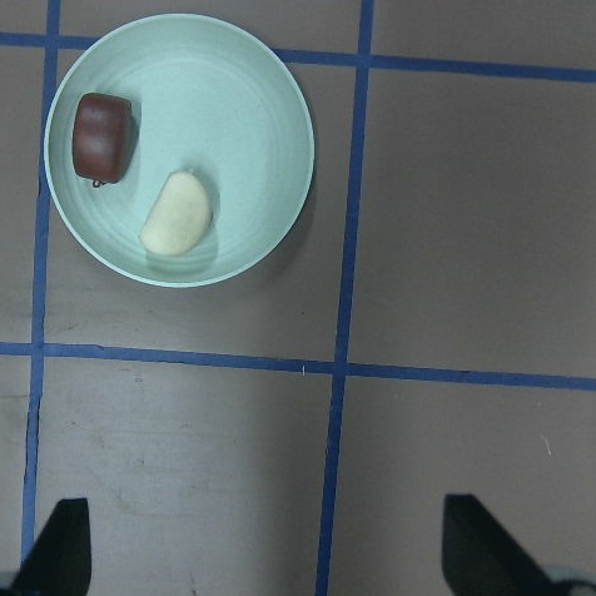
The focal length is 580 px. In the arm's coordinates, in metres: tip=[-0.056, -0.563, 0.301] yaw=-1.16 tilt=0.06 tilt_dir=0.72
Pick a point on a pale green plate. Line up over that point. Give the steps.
Pale green plate: at (220, 113)
Spot straight below the gripper: (240, 356)
Error right in the picture ≈ -0.014 m
Error up in the picture ≈ 0.190 m
Picture right, in the arm's axes = (cos(yaw), sin(yaw)) = (cos(-1.16), sin(-1.16)) = (0.399, -0.917)
Picture up, in the arm's axes = (-sin(yaw), cos(yaw)) = (0.917, 0.399)
Move = error right * picture right + error up * picture up = -0.014 * (0.399, -0.917) + 0.190 * (0.917, 0.399) = (0.169, 0.089) m
Target = tip + move = (-0.056, -0.563) + (0.169, 0.089) = (0.113, -0.474) m
Length of the move = sqrt(0.169^2 + 0.089^2) = 0.191 m
Lined up to begin with (within 0.02 m)? 0.191 >= 0.02, so no
